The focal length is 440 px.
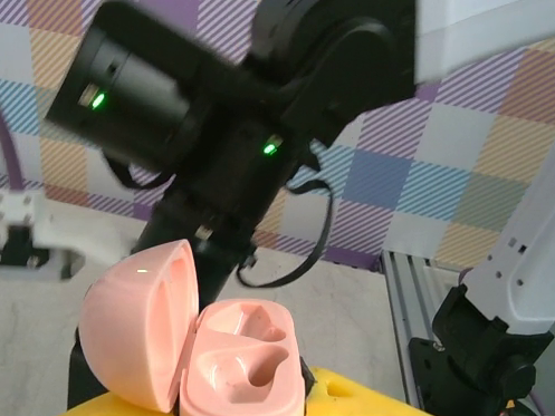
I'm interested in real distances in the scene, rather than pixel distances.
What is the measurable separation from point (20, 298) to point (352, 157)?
0.50 m

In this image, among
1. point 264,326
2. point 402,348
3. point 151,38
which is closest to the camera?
point 264,326

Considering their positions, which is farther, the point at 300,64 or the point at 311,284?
the point at 311,284

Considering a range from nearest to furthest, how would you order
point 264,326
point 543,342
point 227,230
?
point 264,326 → point 227,230 → point 543,342

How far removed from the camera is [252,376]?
79mm

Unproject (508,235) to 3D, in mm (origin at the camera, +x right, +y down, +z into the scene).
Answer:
(190, 24, 376)

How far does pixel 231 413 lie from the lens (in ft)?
0.20

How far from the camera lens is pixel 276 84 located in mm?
213

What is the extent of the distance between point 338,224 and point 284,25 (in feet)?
1.85

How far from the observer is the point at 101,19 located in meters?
0.18

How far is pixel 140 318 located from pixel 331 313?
21.19 inches

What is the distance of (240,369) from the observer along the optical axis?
0.08 metres

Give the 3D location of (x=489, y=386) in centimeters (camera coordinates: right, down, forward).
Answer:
(18.7, 15.8, 39.4)

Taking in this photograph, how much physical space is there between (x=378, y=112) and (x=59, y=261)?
1.765 ft

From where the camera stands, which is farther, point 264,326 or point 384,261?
point 384,261

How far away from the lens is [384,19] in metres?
0.20

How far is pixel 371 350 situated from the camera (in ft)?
1.75

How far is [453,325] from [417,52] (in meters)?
0.29

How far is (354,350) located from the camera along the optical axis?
0.53m

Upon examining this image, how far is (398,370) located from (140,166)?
42.5 centimetres

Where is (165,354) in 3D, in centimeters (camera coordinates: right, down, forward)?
(-1.9, 2.4, 7.0)

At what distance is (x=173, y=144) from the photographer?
202 millimetres

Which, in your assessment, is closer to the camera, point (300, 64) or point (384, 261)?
point (300, 64)
